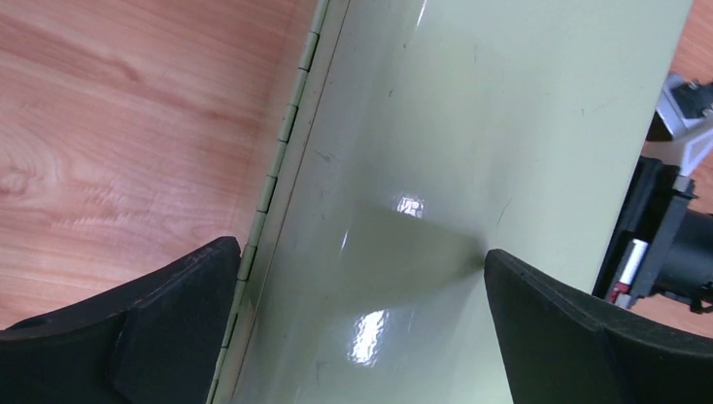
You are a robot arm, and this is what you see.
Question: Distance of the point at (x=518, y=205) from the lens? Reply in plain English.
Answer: The point at (x=518, y=205) lies at roughly 15.5 centimeters from the camera.

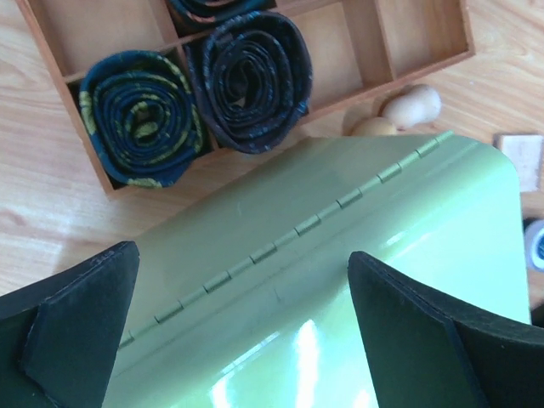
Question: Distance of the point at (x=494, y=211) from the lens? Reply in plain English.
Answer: The point at (x=494, y=211) lies at roughly 17.4 centimeters from the camera.

